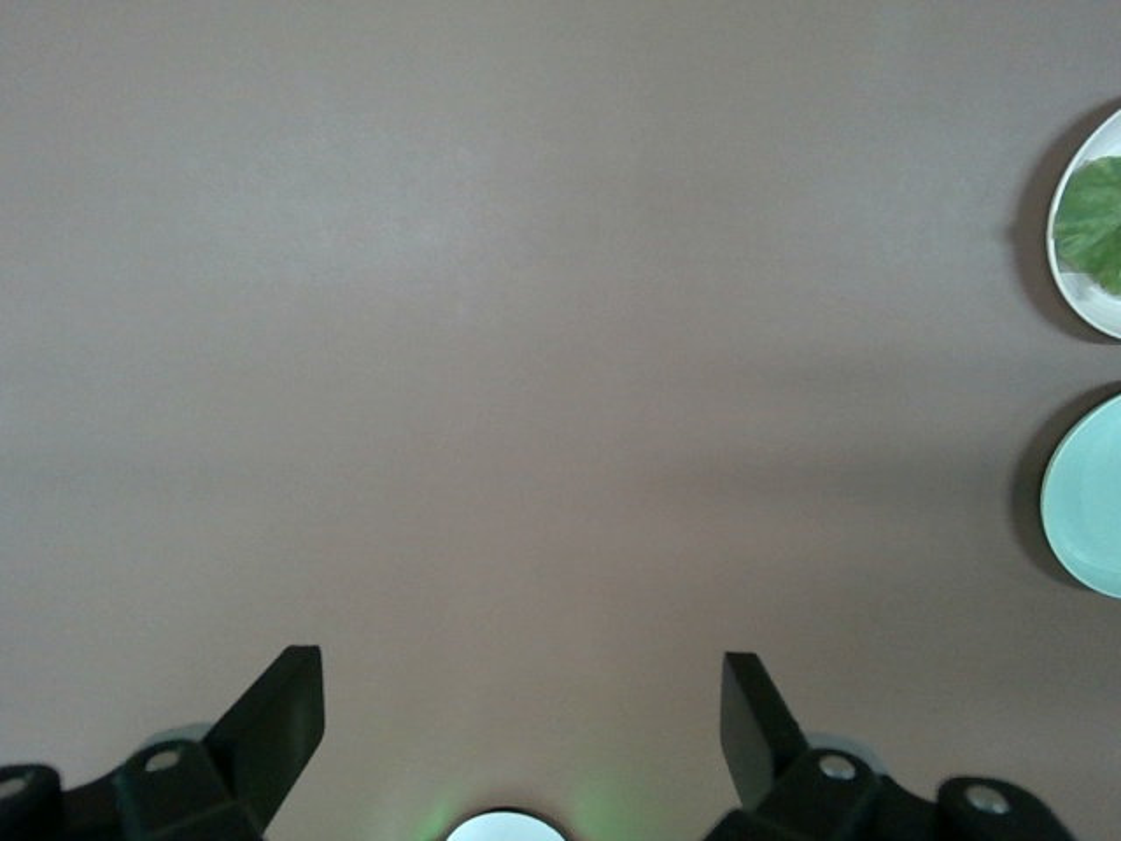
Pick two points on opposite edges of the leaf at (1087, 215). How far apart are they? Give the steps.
Physical size ≈ 8.5 cm
Opposite edges: (1087, 163), (1087, 274)
Apparent size = 274 - 163 = 111 px
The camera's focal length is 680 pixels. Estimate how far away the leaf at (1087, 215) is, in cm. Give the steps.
Depth = focal length * physical size / apparent size = 680 * 8.5 / 111 = 52.1 cm
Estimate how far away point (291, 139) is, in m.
0.56
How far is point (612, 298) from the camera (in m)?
0.58
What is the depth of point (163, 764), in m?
0.10
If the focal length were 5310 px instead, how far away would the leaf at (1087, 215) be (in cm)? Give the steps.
Depth = focal length * physical size / apparent size = 5310 * 8.5 / 111 = 406.6 cm
